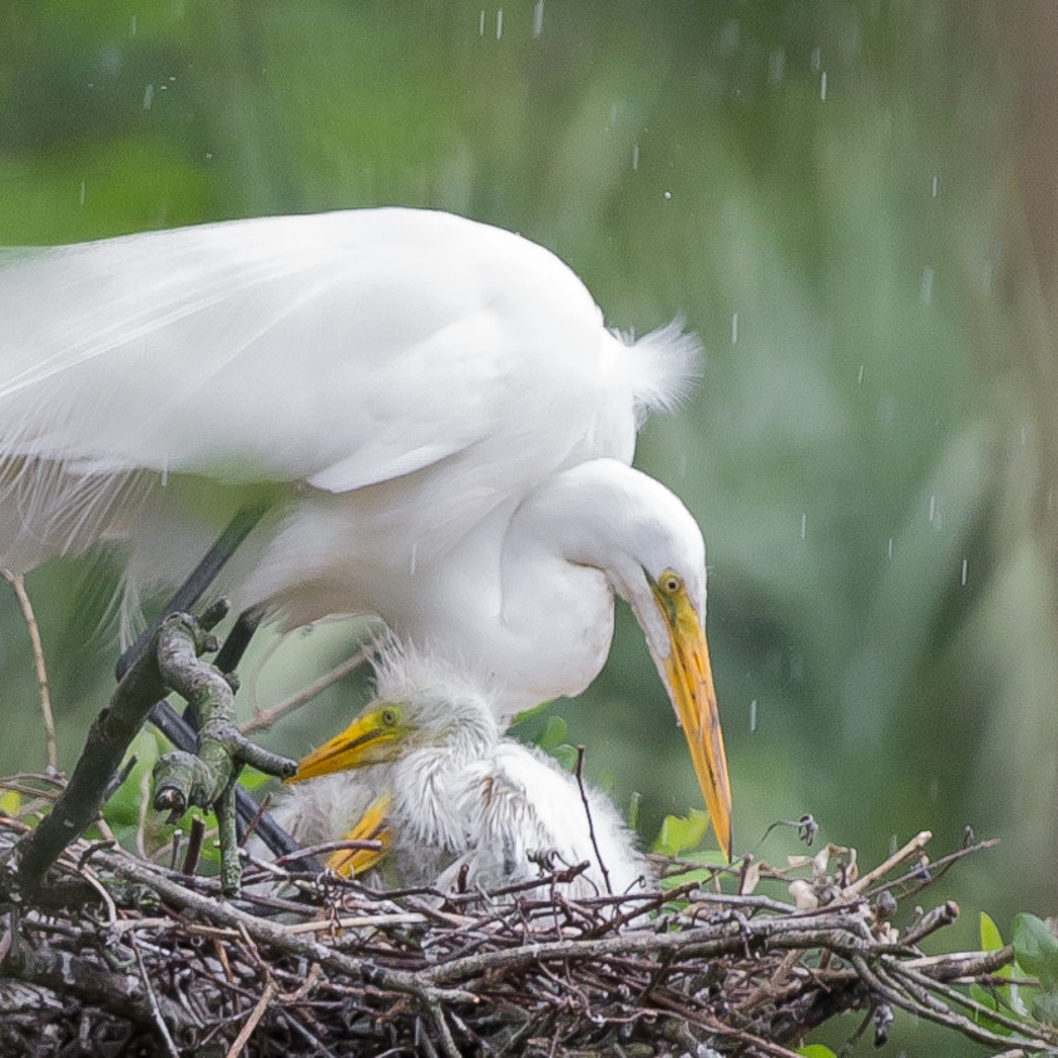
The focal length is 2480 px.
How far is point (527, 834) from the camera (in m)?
1.099
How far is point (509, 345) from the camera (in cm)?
126.2
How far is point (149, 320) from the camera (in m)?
1.216
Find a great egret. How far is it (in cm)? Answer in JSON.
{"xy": [456, 792], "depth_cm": 110.8}
